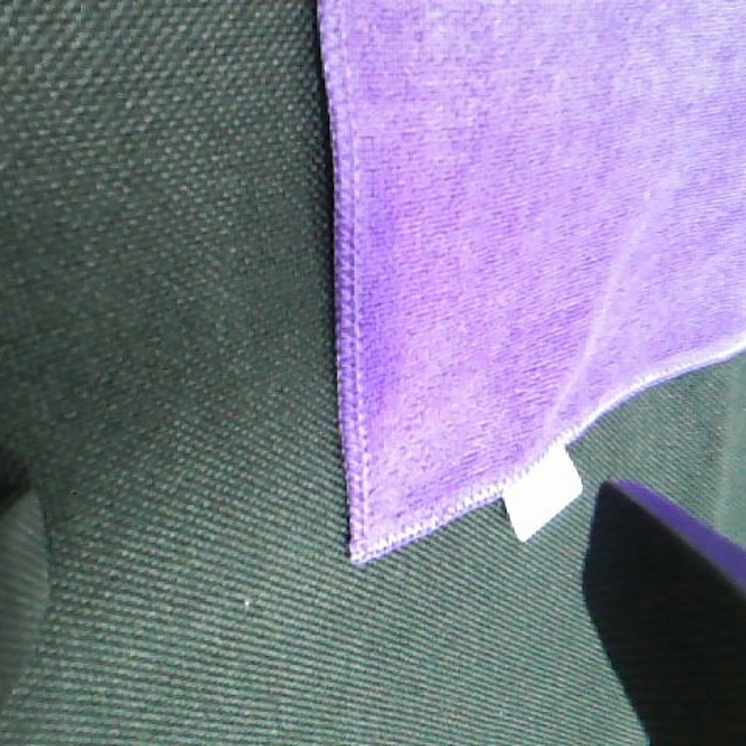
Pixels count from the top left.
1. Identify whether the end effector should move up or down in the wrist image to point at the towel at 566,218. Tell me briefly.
Up, as the camera sees it.
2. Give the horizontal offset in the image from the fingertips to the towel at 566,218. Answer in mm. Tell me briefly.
I'd say 59 mm right.
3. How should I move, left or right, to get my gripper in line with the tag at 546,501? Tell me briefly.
For the tag at 546,501, it's right.
